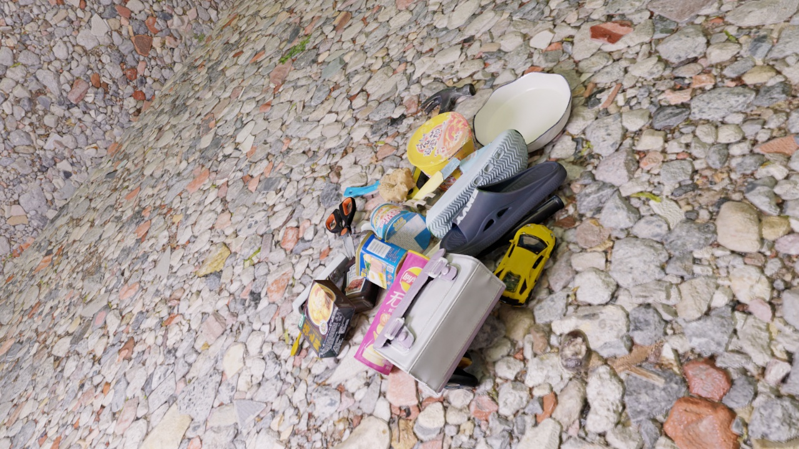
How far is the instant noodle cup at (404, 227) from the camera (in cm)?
113.3
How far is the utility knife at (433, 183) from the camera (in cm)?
111.0
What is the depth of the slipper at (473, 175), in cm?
107.2
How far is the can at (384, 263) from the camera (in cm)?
106.0
